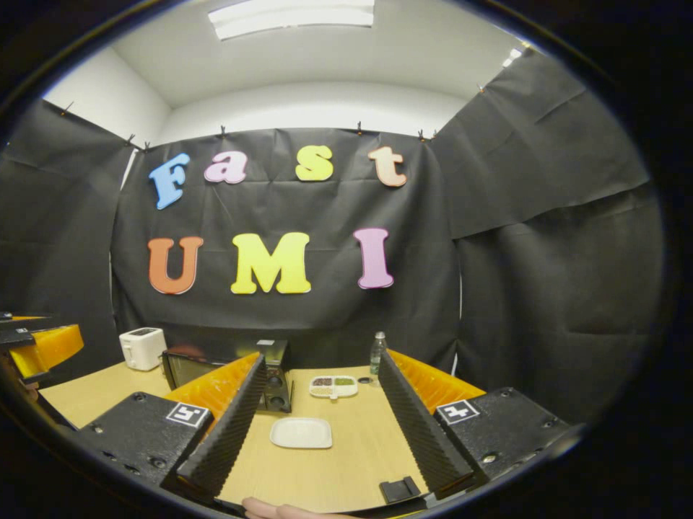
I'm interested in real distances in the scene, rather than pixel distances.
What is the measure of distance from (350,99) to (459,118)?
88.8 cm

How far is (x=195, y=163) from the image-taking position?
953 millimetres

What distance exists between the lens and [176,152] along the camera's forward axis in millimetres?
923

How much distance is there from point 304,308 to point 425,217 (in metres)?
0.78

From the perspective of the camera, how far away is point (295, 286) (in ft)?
3.24

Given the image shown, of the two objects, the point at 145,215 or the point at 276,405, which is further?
the point at 145,215

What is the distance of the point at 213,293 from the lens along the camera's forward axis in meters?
0.91

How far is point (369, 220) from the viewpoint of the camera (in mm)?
1094

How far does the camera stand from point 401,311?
103.9cm

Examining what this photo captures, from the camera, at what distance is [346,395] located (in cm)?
63.6

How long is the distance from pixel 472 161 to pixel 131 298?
71.81 inches

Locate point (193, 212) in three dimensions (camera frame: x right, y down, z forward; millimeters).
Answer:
(-735, -270, 929)

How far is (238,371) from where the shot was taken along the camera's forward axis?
11.5 centimetres

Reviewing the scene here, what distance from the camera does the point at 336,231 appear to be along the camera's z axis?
105.4cm

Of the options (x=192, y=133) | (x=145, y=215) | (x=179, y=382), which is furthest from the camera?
(x=192, y=133)

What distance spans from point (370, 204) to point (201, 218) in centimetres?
83.2

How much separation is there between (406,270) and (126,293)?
1397 mm

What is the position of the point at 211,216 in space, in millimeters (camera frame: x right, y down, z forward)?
(-637, -239, 954)

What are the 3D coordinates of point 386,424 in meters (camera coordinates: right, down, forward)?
(0.126, 0.490, 0.458)

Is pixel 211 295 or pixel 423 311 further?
pixel 423 311

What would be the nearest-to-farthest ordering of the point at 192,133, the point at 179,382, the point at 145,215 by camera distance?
1. the point at 179,382
2. the point at 145,215
3. the point at 192,133

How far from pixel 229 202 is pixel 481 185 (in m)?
1.19

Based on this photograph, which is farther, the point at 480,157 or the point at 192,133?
the point at 192,133
